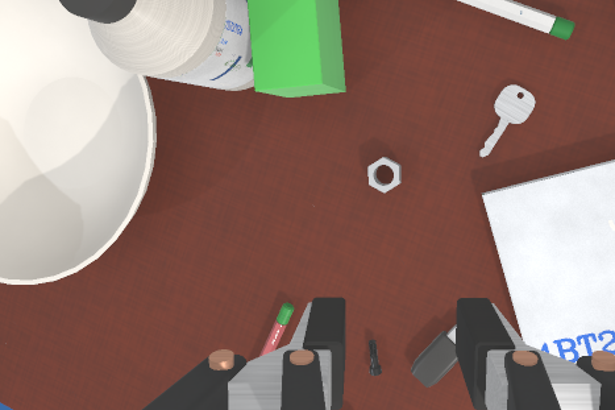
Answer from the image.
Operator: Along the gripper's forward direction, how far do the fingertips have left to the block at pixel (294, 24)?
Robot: 16.7 centimetres.
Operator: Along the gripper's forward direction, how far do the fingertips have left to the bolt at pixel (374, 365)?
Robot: 18.7 centimetres.
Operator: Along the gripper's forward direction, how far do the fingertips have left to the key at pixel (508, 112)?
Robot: 19.3 centimetres.
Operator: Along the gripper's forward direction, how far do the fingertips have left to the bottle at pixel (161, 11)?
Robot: 11.8 centimetres.
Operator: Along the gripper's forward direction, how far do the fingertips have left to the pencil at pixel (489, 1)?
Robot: 19.6 centimetres.
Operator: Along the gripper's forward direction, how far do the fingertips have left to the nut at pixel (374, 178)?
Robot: 19.9 centimetres.
